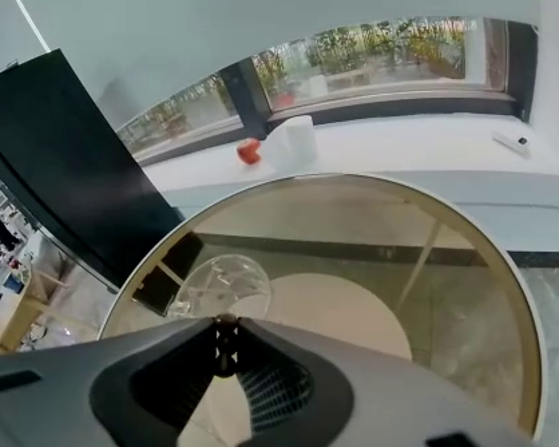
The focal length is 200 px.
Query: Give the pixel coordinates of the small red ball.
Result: column 246, row 150
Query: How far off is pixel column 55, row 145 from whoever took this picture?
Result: 339 millimetres
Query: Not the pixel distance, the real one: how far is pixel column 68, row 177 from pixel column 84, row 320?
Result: 1159 millimetres
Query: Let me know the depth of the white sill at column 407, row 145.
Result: 476 millimetres
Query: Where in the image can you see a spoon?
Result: I can't tell, because I don't see any spoon.
